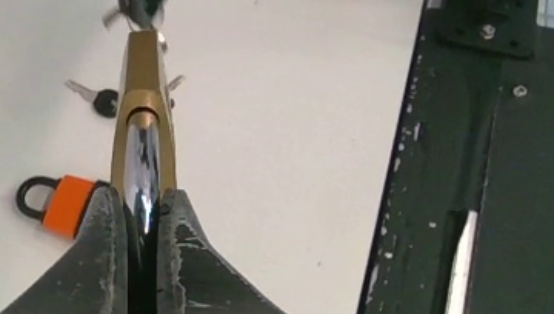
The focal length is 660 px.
What distance is point column 151, row 254 from the camera at in centimetres?
Approximately 10.7 cm
Find the depth of point column 493, row 137. [centimetres]
Approximately 50.9 cm
Roughly how far is point column 468, row 211 from point column 290, row 219 in the actual scene in centimetres?
Approximately 12.1 cm
For this image, determine the depth of point column 408, row 160. [centimetres]
Approximately 49.8 cm
How far would I have to move to get from point column 485, row 91 to point column 185, row 148 in a straight line in centimetres?
Approximately 22.9 cm
